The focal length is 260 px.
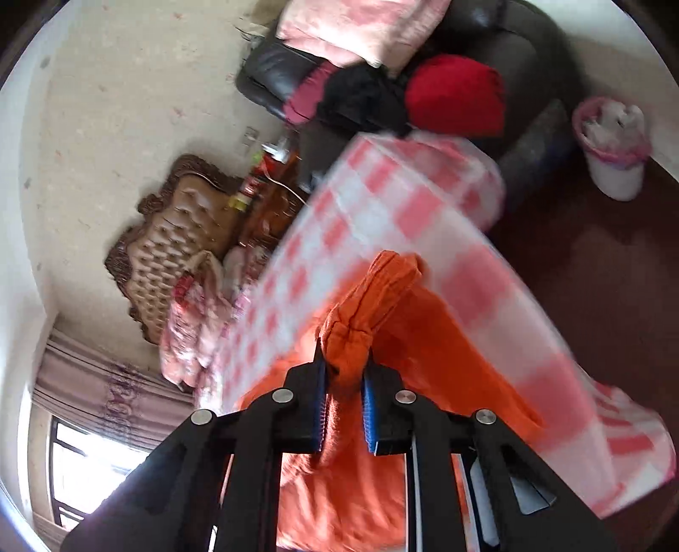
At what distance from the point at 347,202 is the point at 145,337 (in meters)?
2.94

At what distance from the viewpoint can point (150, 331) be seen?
219.2 centimetres

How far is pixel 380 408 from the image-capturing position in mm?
75

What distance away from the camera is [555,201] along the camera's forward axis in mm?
595

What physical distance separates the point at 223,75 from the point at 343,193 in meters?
1.25

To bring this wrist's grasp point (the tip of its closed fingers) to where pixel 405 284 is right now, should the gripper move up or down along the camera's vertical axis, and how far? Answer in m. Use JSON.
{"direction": "up", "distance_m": 0.036}

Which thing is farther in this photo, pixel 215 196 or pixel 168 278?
pixel 168 278

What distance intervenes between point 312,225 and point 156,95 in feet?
4.64

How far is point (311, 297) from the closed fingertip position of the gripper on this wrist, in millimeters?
275

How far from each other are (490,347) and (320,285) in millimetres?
271

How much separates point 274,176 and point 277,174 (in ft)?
0.11

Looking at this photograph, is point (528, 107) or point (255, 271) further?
point (255, 271)

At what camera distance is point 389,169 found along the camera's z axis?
33.2 centimetres

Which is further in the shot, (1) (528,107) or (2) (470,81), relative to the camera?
(1) (528,107)

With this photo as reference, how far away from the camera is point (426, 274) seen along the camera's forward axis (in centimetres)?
23.4

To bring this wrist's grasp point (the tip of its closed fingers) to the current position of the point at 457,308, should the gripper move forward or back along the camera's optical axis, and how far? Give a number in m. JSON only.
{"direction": "forward", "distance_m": 0.067}

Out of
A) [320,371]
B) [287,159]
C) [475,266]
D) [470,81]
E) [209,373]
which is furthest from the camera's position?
[209,373]

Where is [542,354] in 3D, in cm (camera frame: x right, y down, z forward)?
(13.1, 4.6, 12.8)

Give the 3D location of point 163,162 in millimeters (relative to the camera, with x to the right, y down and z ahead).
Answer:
(-1089, -739, 1202)

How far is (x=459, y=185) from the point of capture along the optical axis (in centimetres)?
46.5

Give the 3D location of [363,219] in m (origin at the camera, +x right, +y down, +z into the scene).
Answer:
(0.029, -0.086, 0.349)

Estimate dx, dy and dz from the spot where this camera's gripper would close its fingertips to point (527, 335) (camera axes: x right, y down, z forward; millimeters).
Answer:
(124, -2, 13)

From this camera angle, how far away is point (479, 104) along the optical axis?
36.3cm

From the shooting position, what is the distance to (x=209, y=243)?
1.62m

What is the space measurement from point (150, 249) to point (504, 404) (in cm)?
209.5

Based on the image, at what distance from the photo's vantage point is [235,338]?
0.72 meters

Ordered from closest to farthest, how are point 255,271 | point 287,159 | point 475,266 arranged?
point 475,266, point 287,159, point 255,271
